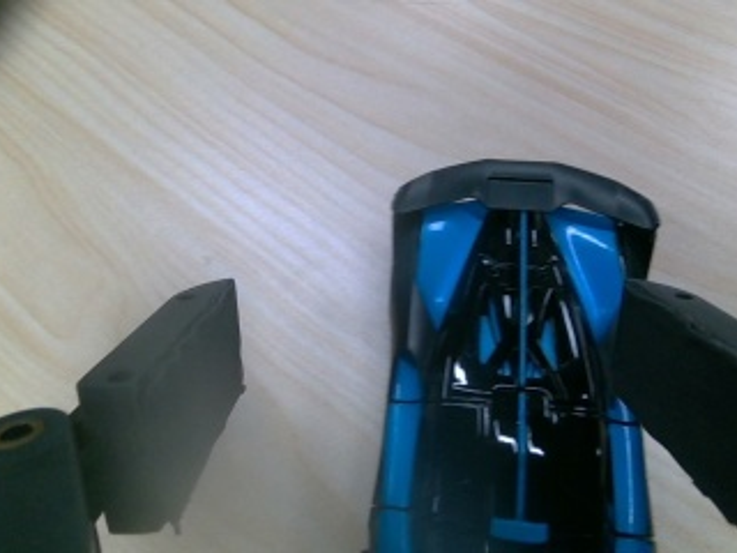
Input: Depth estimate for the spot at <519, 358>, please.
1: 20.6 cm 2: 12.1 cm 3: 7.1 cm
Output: 2
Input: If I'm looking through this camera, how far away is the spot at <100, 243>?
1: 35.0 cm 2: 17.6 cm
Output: 2
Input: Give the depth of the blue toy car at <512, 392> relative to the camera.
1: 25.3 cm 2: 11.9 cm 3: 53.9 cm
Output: 2
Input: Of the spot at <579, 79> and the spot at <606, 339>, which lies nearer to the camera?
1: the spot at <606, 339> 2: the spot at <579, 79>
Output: 1
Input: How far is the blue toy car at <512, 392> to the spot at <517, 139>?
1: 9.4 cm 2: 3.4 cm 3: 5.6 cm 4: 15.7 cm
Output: 1
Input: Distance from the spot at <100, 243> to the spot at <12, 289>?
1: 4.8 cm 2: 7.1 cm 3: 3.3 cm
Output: 3
